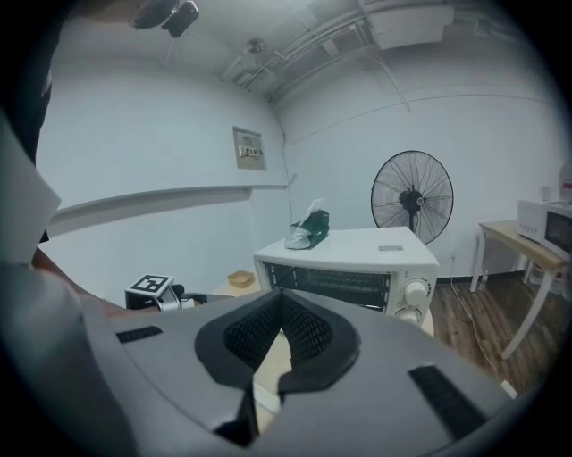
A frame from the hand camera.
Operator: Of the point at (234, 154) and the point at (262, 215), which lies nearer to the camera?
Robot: The point at (234, 154).
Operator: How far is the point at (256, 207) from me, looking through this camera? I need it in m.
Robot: 1.66 metres.
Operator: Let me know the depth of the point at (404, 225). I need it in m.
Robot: 0.94 metres.
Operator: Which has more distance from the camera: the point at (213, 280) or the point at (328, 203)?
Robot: The point at (328, 203).
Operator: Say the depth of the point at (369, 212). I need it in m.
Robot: 1.44 metres.
